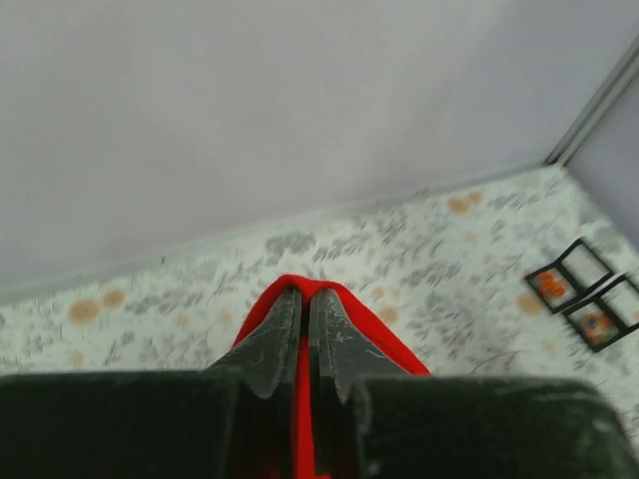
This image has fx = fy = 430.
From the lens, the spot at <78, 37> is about 0.365 meters away.
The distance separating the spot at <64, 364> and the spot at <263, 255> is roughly 0.299 meters.
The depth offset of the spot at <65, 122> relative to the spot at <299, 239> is -0.261 meters.
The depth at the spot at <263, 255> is 0.659 meters.
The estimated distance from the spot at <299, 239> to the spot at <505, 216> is 0.366 meters.
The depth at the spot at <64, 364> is 0.541 meters.
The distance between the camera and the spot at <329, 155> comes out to 0.605 meters.
